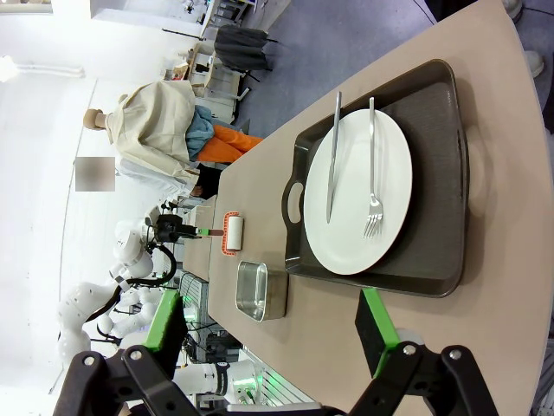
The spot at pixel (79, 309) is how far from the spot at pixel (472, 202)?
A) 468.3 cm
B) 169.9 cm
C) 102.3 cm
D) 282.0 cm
C
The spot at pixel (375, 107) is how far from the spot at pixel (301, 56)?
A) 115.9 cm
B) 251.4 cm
B
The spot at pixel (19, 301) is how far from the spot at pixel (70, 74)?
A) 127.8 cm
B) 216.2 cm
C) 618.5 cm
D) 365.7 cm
D
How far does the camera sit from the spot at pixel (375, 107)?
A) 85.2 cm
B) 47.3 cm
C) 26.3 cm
B
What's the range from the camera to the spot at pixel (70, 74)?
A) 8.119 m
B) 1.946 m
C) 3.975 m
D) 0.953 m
C
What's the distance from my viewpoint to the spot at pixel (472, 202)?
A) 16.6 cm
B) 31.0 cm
B
